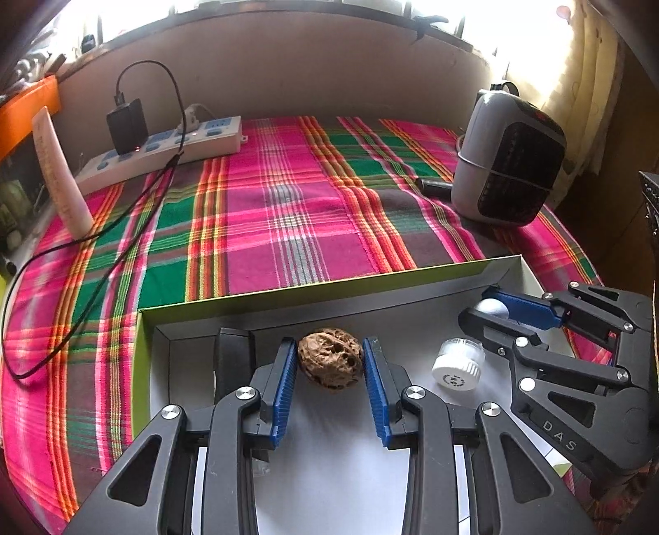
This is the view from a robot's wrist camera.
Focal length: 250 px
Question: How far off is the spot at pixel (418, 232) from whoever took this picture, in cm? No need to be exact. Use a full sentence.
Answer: The distance between the lens and the spot at pixel (418, 232) is 20 cm.

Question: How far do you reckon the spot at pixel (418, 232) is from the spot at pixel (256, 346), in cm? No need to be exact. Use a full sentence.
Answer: The real-world distance between the spot at pixel (418, 232) and the spot at pixel (256, 346) is approximately 15 cm.

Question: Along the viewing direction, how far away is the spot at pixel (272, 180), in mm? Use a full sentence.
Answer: From the lens, the spot at pixel (272, 180) is about 222 mm away.

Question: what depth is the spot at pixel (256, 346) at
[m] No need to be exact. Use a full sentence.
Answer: The range from the camera to the spot at pixel (256, 346) is 0.13 m.

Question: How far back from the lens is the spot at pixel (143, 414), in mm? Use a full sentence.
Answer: The spot at pixel (143, 414) lies at roughly 76 mm from the camera.

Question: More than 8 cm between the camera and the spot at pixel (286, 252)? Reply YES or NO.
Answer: YES

